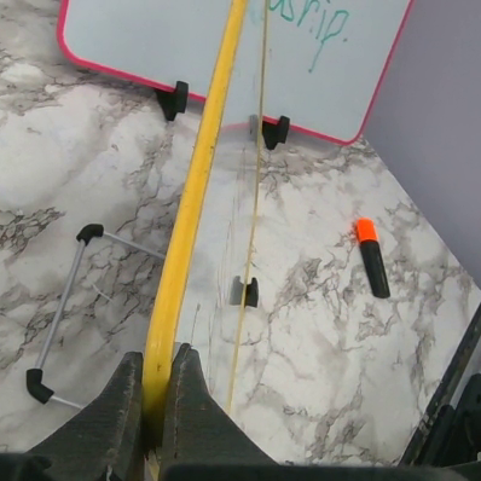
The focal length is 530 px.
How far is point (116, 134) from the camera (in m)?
0.504
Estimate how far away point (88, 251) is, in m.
0.427
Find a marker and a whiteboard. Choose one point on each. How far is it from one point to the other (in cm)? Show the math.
Marker: at (366, 229), depth ≈ 66.1 cm
Whiteboard: at (146, 41), depth ≈ 50.9 cm
Gap across the image ≈ 31.3 cm
Depth gap = 66.1 - 50.9 = 15.2 cm
Distance = √(gap across the image² + depth gap²) = √(31.3² + 15.2²) = 34.8 cm
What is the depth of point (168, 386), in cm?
11.4
